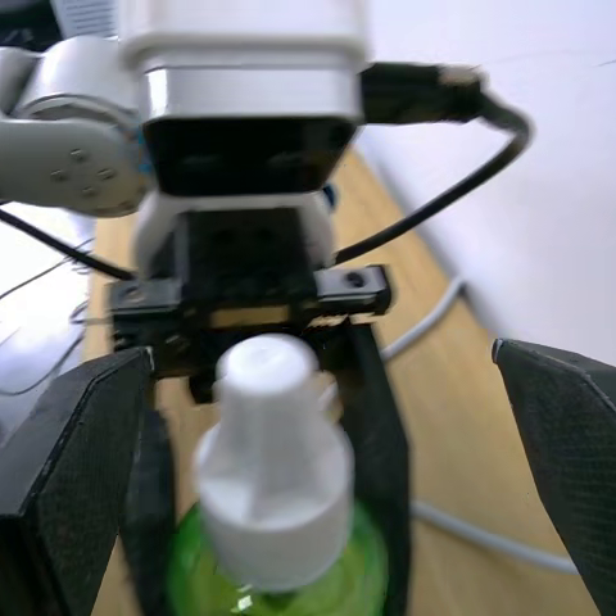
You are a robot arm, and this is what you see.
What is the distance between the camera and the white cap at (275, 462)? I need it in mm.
83 millimeters.
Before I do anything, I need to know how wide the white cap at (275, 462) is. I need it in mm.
28 millimeters.
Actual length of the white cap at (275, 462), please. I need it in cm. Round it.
5 centimeters.
